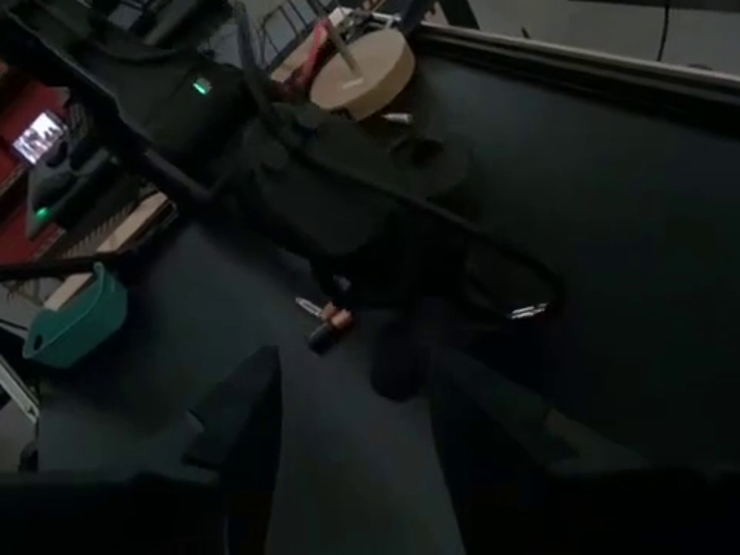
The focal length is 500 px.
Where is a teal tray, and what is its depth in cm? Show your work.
Pixel: (68, 330)
Edges: (34, 360), (121, 284)
Apparent span = sqrt((121 - 34)^2 + (360 - 284)^2) = 116 px
Physical span: about 15.2 cm
Distance = focal length * physical span / apparent span = 500 * 15.2 / 116 = 65.5 cm
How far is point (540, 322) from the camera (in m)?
0.353
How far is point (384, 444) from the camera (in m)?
0.372
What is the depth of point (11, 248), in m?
2.656
